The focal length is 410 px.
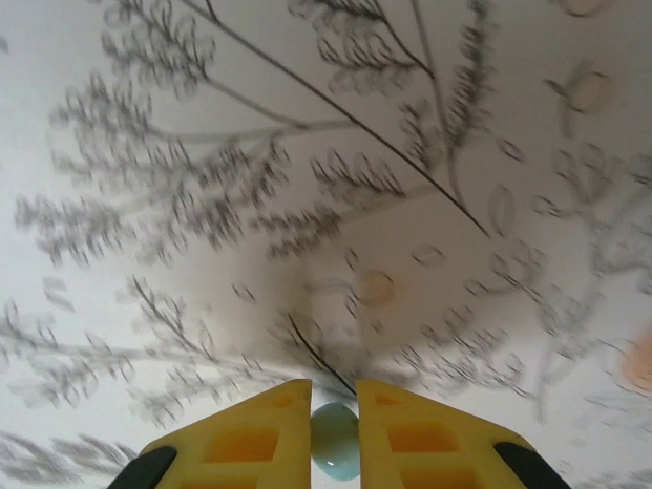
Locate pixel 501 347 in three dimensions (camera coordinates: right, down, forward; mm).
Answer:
(45, 27, 106)

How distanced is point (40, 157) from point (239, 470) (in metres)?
0.060

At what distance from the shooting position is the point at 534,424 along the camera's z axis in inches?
5.00

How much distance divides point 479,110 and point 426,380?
7.1 centimetres

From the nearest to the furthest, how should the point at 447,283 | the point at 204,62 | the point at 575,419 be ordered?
the point at 204,62
the point at 447,283
the point at 575,419

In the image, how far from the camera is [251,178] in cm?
7.4

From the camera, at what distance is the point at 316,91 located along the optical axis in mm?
67

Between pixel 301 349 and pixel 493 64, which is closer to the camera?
pixel 493 64

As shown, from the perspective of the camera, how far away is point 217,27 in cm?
6.0

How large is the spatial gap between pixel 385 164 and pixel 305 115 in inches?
0.68

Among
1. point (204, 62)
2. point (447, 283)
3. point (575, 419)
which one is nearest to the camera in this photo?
point (204, 62)

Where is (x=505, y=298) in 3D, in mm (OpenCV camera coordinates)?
(42, 13, 96)

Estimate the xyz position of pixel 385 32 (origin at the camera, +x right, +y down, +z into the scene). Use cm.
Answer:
(0.9, -3.3, 6.3)

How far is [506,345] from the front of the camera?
0.347 feet

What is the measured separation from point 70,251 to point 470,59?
0.080m

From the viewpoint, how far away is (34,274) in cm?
8.0

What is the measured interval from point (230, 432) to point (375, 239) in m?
0.045

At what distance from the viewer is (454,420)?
70 mm

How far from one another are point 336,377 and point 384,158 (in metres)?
0.059

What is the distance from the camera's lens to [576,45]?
0.067 meters

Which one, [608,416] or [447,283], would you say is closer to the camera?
[447,283]

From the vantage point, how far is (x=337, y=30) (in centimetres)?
6.2

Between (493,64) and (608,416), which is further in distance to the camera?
(608,416)
